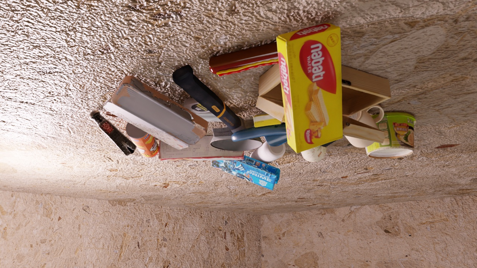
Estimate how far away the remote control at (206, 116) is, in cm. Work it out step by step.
Edges: (195, 113), (221, 121)
Actual span across the line of sight ~ 7.2 cm
Span in the image = sqrt((221 - 195)**2 + (121 - 113)**2) = 27 px
Focal length ~ 340 px
Depth = focal length * actual span / span in the image = 340 * 7.2 / 27 = 90.7 cm
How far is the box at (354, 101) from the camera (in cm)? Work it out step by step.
Edges: (260, 76), (381, 102)
Actual span across the line of sight ~ 25.6 cm
Span in the image = sqrt((381 - 260)**2 + (102 - 76)**2) = 124 px
Depth = focal length * actual span / span in the image = 340 * 25.6 / 124 = 70.2 cm
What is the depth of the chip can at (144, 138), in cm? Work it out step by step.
Edges: (128, 123), (152, 157)
Actual span across the line of sight ~ 12.4 cm
Span in the image = sqrt((152 - 128)**2 + (157 - 123)**2) = 42 px
Depth = focal length * actual span / span in the image = 340 * 12.4 / 42 = 100.4 cm
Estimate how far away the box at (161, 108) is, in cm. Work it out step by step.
Edges: (115, 90), (198, 140)
Actual span across the line of sight ~ 22.4 cm
Span in the image = sqrt((198 - 115)**2 + (140 - 90)**2) = 97 px
Depth = focal length * actual span / span in the image = 340 * 22.4 / 97 = 78.5 cm
